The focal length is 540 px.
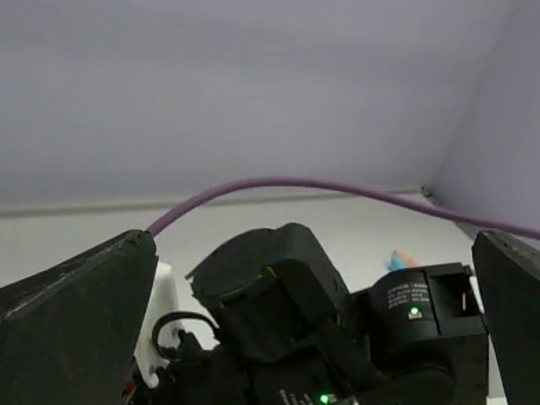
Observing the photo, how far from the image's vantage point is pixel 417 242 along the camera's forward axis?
3.070 feet

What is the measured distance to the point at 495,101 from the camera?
1010mm

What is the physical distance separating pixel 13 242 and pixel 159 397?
1.487 ft

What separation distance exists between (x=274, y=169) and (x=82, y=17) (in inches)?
15.80

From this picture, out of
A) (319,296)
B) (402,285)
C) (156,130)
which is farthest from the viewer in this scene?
(156,130)

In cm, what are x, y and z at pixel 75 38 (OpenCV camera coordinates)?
(-23.8, -20.3, 68.7)

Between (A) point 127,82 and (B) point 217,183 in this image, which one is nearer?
(A) point 127,82

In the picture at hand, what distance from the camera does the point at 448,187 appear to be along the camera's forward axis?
3.715 feet

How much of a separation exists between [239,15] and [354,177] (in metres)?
0.42

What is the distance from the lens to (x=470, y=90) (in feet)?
3.44

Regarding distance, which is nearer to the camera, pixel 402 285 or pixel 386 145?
pixel 402 285

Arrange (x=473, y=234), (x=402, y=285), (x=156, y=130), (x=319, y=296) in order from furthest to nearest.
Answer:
(x=473, y=234)
(x=156, y=130)
(x=402, y=285)
(x=319, y=296)

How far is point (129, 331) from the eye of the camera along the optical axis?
0.459ft

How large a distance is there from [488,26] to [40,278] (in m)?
1.03

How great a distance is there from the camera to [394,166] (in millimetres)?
1092

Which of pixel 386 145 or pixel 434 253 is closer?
pixel 434 253

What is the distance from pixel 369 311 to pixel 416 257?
0.61 metres

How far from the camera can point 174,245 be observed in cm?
77.0

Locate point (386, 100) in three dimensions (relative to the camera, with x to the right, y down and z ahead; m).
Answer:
(0.214, -0.188, 0.971)

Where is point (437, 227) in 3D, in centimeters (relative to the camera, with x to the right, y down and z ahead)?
(31.8, 4.8, 100.2)

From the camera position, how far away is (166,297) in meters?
0.36

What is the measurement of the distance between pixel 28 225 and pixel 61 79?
192 millimetres

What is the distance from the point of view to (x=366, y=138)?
101.0 cm
